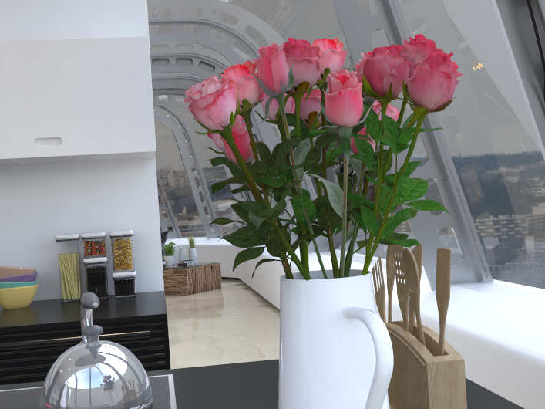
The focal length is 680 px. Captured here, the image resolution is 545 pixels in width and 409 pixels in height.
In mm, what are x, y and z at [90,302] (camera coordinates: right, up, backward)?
(-349, -187, -1296)

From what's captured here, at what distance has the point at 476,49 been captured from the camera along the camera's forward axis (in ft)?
10.5

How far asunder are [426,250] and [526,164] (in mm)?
948

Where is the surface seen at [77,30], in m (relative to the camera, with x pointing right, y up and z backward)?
(-0.95, 0.85, -3.35)

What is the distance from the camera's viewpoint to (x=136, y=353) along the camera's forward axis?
258 cm

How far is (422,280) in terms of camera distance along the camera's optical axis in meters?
4.27

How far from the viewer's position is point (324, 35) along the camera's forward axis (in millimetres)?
5170

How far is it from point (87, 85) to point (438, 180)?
203 centimetres

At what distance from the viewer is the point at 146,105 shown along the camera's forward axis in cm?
306

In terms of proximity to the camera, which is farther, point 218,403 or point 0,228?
point 0,228

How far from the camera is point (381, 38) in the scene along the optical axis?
4.18 metres

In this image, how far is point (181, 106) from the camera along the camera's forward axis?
11472mm

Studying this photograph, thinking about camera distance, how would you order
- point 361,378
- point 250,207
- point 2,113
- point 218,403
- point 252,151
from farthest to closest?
1. point 2,113
2. point 218,403
3. point 252,151
4. point 361,378
5. point 250,207

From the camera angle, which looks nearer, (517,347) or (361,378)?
(361,378)

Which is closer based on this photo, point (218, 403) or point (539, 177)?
point (218, 403)

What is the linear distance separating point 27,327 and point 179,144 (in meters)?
10.2

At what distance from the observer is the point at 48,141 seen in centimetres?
301

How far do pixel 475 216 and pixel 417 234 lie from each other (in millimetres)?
331

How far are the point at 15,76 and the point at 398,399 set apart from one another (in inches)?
94.1

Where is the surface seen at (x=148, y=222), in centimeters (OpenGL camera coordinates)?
(-62, -9, -339)

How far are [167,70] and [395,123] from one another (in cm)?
814

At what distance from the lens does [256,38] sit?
23.0 ft

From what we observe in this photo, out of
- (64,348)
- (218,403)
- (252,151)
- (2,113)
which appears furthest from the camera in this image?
(2,113)
